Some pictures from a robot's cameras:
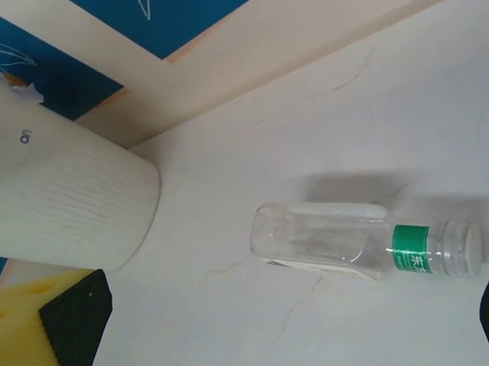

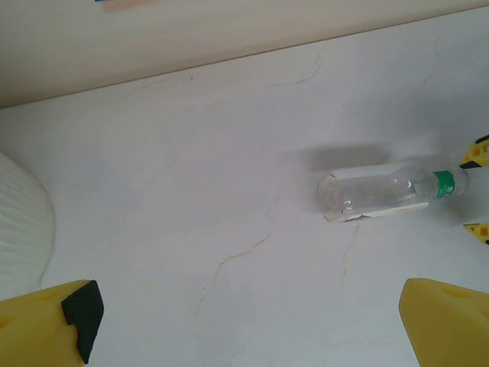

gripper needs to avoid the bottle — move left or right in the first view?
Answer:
left
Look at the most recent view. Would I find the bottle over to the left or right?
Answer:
right
